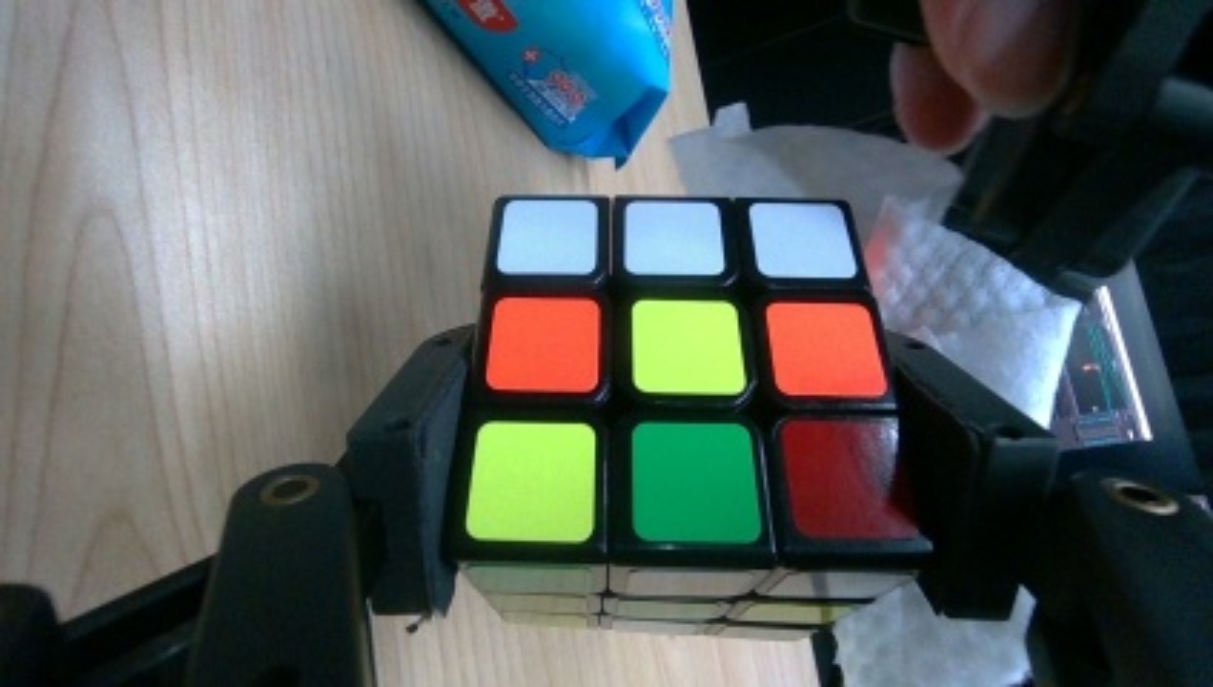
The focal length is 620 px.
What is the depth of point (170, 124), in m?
0.14
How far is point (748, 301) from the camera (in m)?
0.10
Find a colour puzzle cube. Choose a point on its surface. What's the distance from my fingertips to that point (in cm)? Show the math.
Where the fingertips would meet: pixel (654, 390), depth ≈ 11.2 cm
Colour puzzle cube: pixel (679, 490), depth ≈ 8.0 cm
Forward = object depth - fingertip depth = 8.0 - 11.2 = -3.2 cm
Right of the fingertips ≈ 0.1 cm
Down from the fingertips ≈ 1.1 cm
Straight-line distance = sqrt(forward^2 + right^2 + down^2) = sqrt((-3.2)^2 + 0.1^2 + 1.1^2) = 3.4 cm
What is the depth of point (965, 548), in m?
0.07
